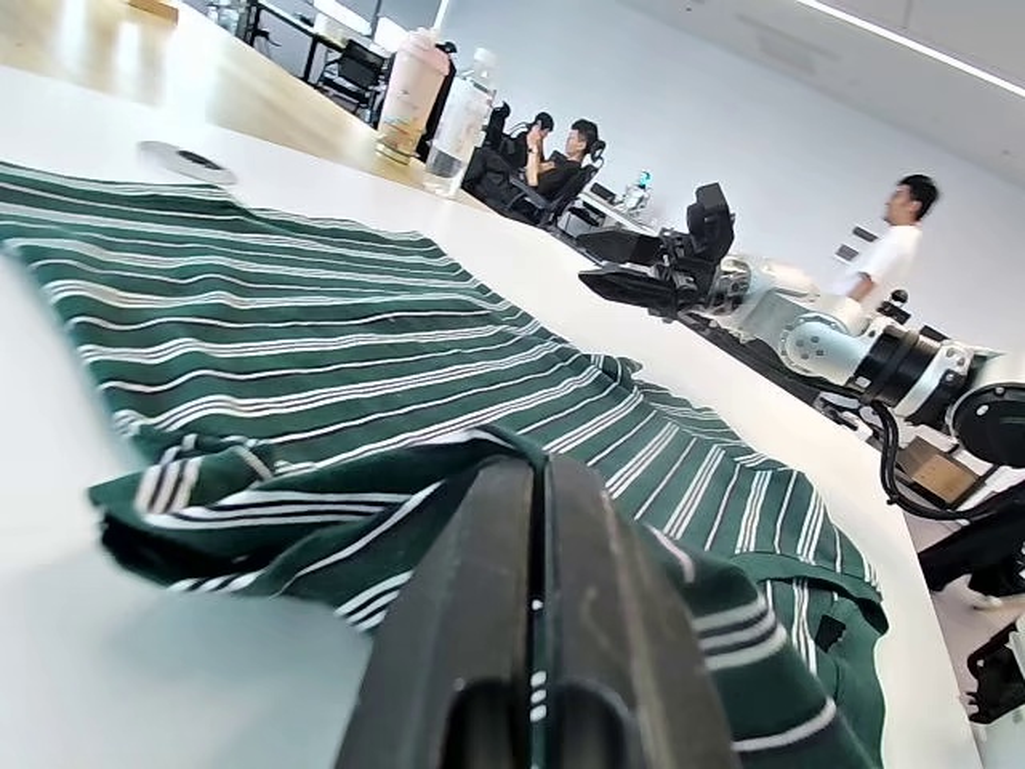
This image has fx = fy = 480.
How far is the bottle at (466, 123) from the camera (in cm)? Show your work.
Physical size: about 5.6 cm
Opposite edges: (443, 115), (480, 128)
Size in the image = sqrt((480 - 443)^2 + (128 - 115)^2) = 39 px
Depth = focal length * physical size / size in the image = 480 * 5.6 / 39 = 68.9 cm
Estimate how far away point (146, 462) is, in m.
0.149
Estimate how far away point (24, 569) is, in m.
0.112
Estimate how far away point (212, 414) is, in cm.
16.7
